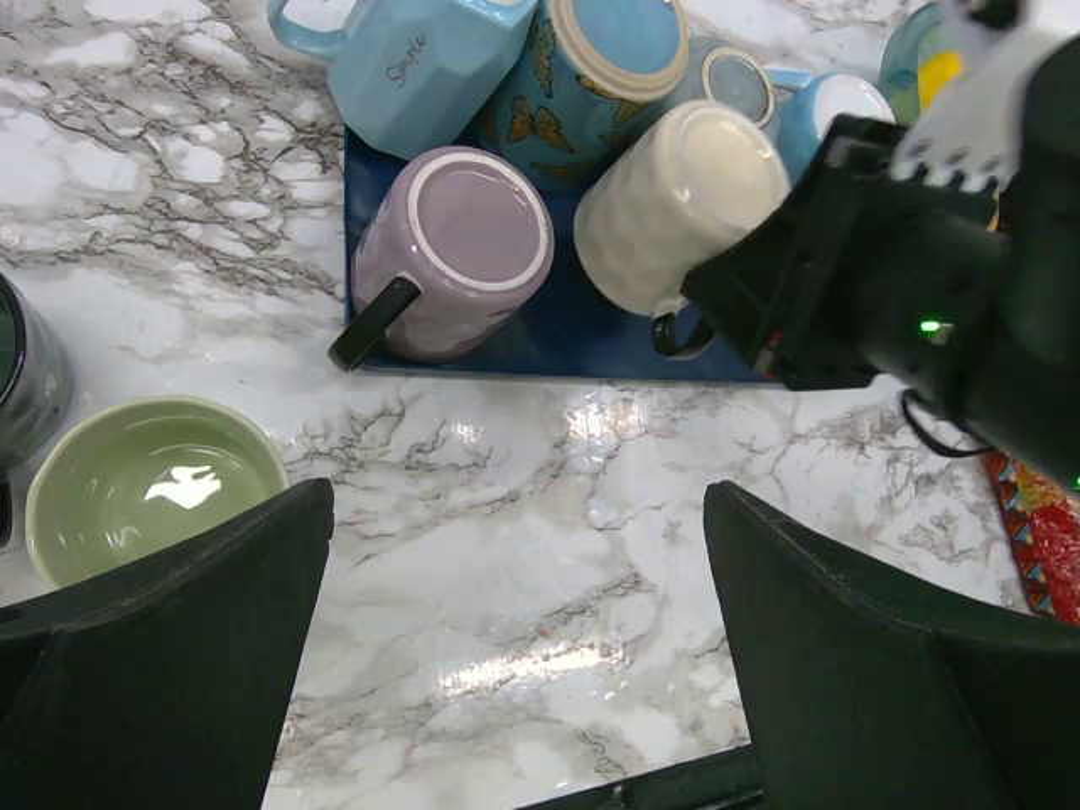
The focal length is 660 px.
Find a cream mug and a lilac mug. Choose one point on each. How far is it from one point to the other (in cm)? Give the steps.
Cream mug: pixel (702, 178), depth ≈ 31.1 cm
Lilac mug: pixel (456, 252), depth ≈ 30.1 cm
Offset in the image plane ≈ 12.1 cm
Depth offset = 31.1 - 30.1 = 1.0 cm
Straight-line distance = √(offset in the image plane² + depth offset²) = √(12.1² + 1.0²) = 12.1 cm
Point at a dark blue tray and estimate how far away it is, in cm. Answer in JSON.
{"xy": [567, 333], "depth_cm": 41.8}
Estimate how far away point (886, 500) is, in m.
0.508
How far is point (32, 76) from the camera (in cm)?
32.5
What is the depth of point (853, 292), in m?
0.233
